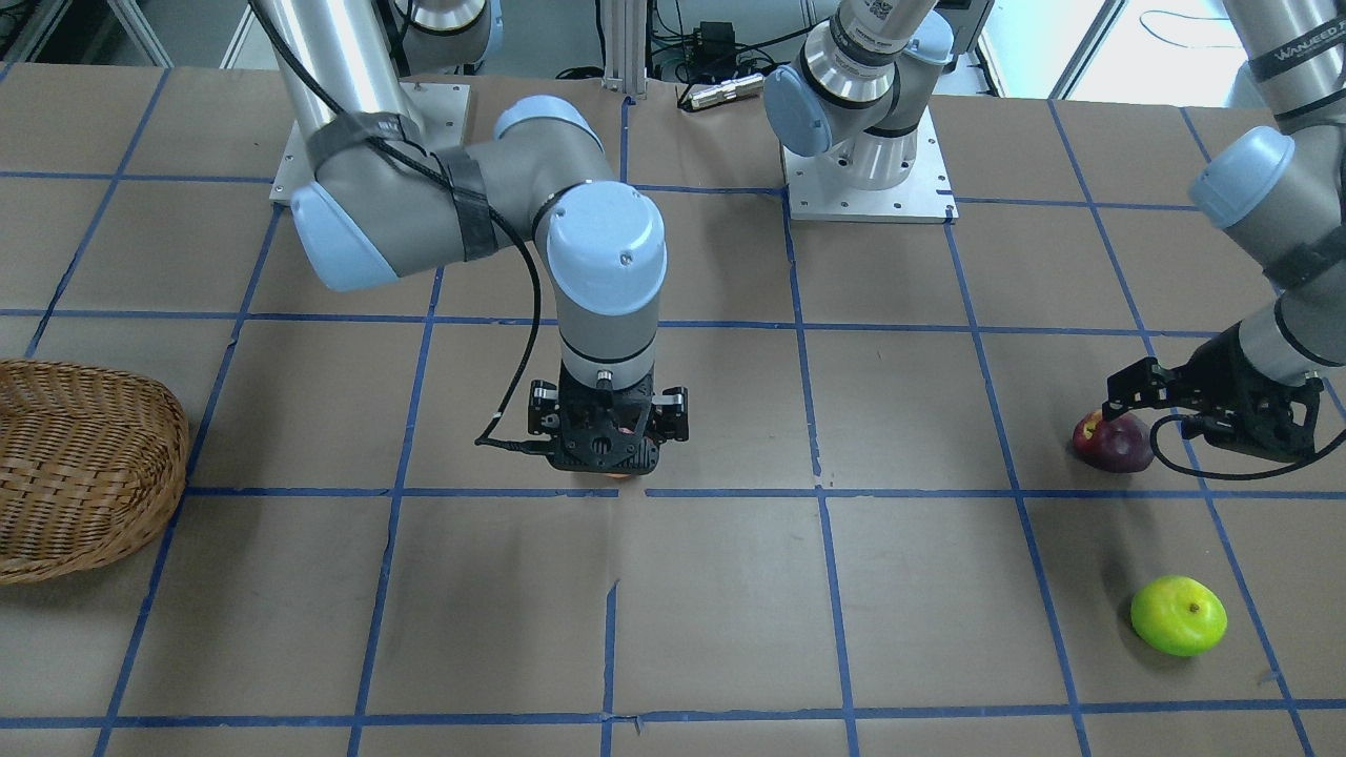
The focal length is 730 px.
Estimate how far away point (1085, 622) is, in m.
0.80
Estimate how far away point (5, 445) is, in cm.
82.9
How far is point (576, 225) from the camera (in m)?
0.46
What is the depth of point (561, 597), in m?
0.79
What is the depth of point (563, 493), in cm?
84.9
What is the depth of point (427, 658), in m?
0.75
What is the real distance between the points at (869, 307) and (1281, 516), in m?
0.54
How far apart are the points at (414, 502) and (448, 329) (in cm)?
23.7
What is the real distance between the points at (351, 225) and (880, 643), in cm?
64.8
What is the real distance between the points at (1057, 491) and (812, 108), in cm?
54.5
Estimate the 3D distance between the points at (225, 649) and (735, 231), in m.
0.80
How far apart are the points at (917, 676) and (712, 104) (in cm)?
87.4
